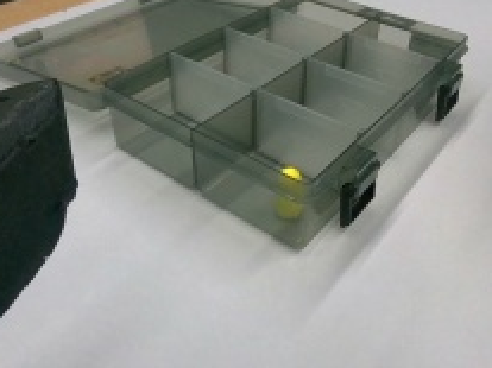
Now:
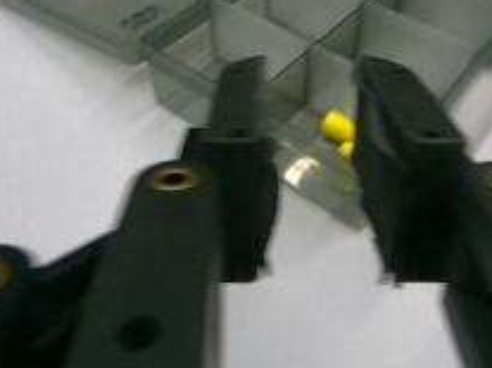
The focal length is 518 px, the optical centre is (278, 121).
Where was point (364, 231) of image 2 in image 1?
[303, 250]
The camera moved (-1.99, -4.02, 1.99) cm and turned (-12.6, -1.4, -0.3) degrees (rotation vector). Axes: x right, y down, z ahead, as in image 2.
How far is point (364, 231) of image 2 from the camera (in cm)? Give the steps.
In image 1: (303, 250)
Lens distortion: small
Corrected for the turn = (303, 250) rotated by (12.6, 1.4, 0.3) degrees = (314, 134)
Shift in y = 134 − 231 = -97 px
Pixels from centre = 134 − 121 = 13 px
Depth = (focal length × move down − pixels from centre × move ahead) ÷ shift = (518 × (-4.02) − 13 × 1.99) ÷ (-97) = (-2082.36 − 25.87) ÷ (-97) = -2108.23 ÷ (-97) = 21.7 cm
